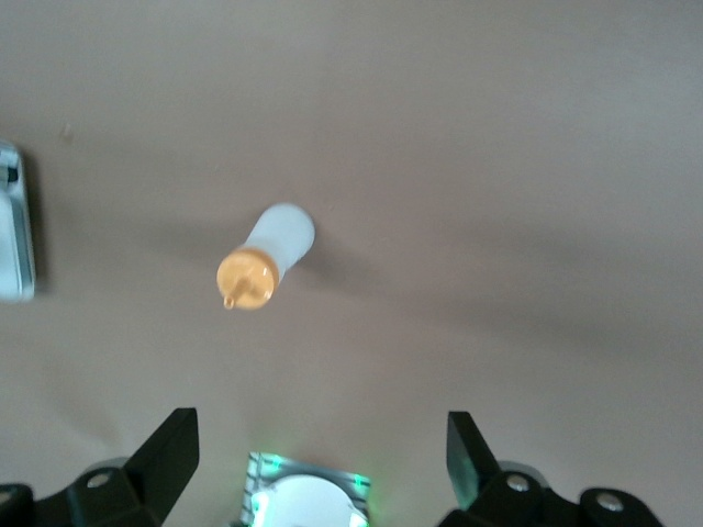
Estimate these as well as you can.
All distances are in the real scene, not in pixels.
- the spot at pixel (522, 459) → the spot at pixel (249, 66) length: 25.3 inches
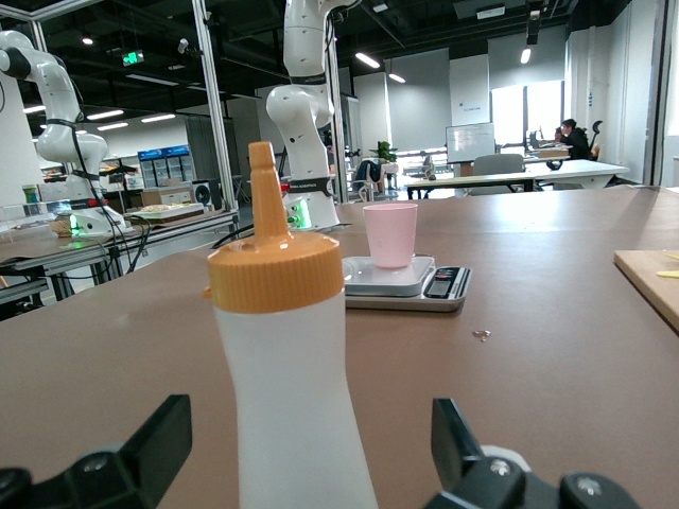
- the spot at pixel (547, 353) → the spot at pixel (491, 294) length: 6.8 inches
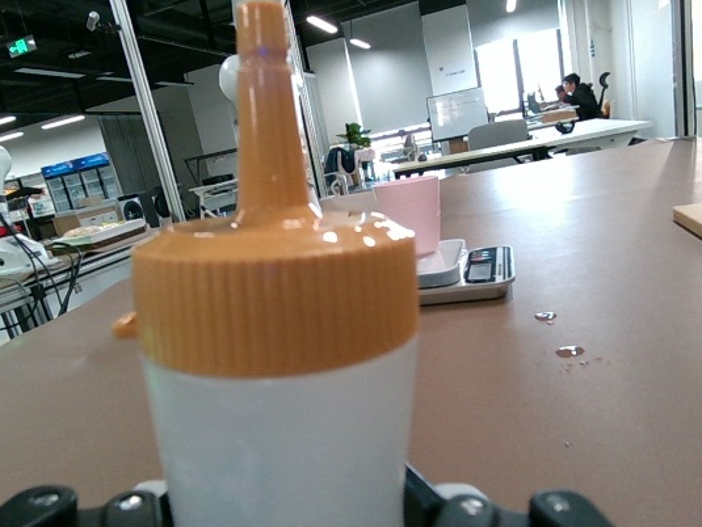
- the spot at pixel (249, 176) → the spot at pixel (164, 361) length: 1.3 inches
